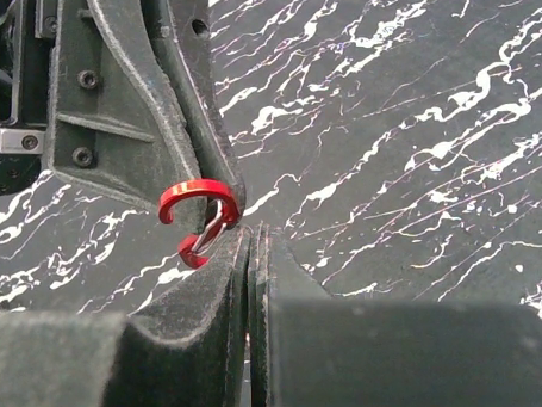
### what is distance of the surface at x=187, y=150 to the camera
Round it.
Roughly 14 cm.

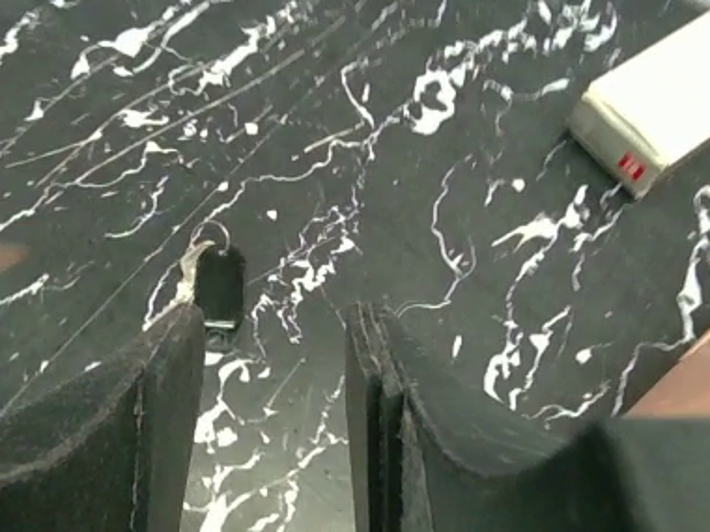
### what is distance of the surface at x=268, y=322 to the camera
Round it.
Roughly 32 cm.

